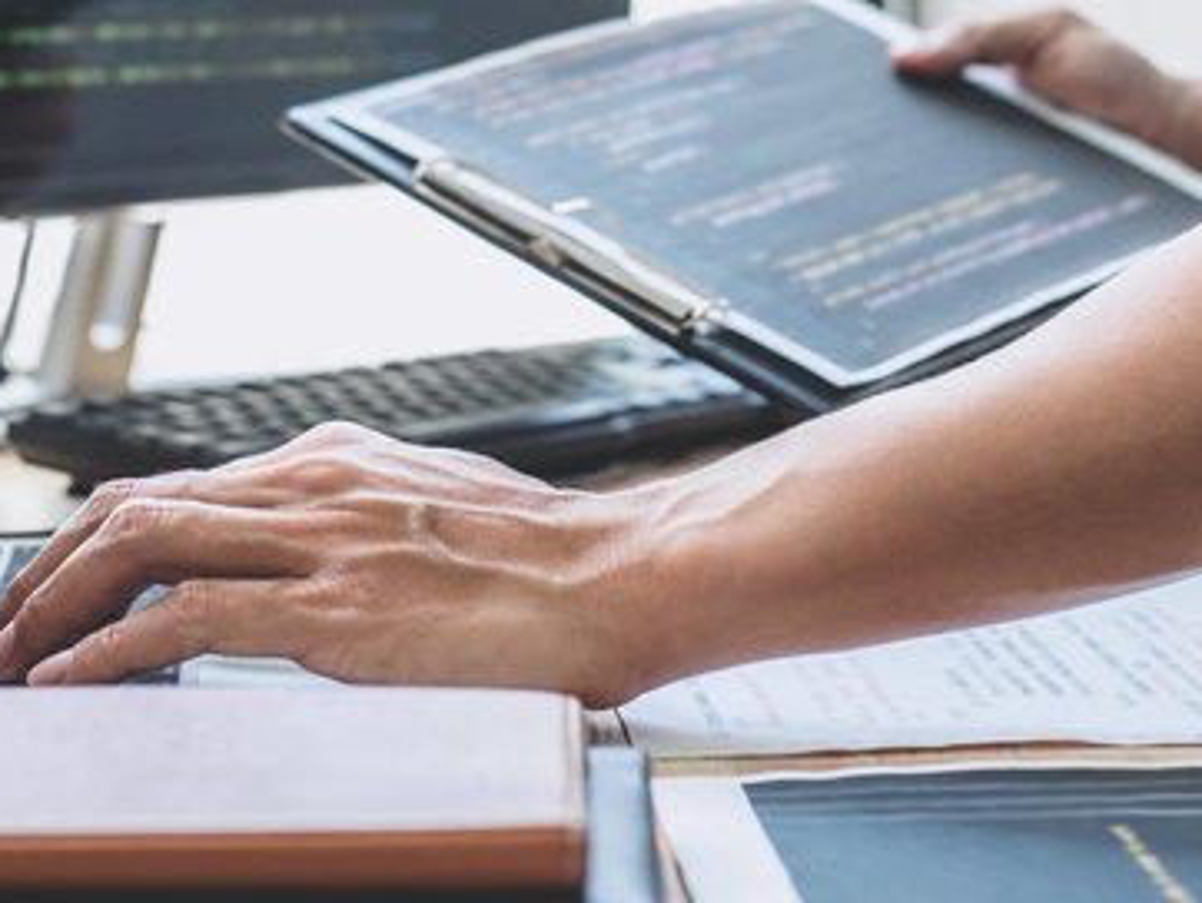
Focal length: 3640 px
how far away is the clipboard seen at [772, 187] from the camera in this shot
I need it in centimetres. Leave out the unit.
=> 129.9
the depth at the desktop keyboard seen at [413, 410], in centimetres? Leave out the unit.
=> 131.4
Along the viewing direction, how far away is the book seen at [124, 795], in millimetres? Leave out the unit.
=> 804
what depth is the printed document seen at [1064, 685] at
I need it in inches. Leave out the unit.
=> 41.6
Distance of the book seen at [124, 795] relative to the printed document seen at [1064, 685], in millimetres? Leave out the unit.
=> 349
